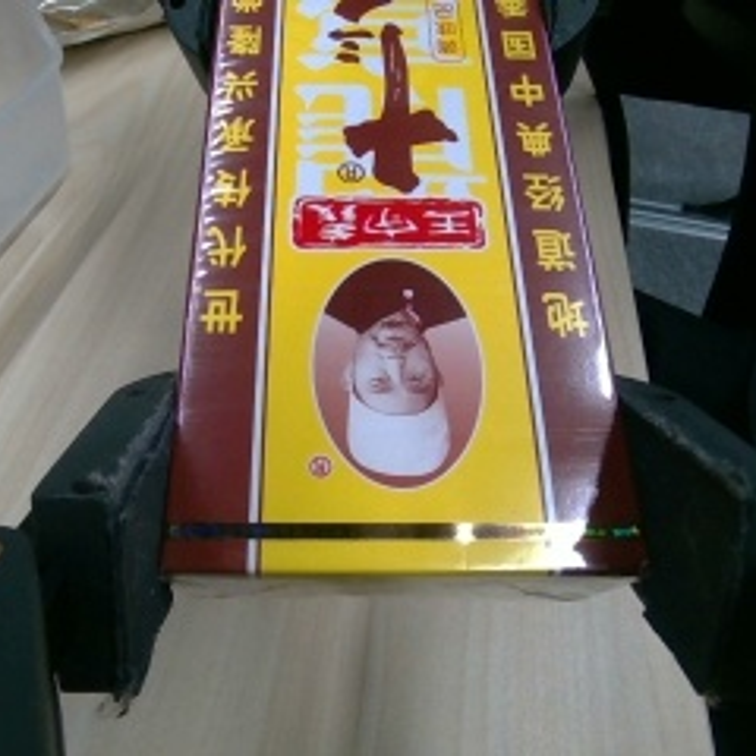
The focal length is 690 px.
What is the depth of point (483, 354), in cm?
9.1
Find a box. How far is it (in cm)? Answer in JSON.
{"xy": [398, 448], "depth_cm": 8.5}
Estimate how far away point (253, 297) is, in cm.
9.5
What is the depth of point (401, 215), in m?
0.099
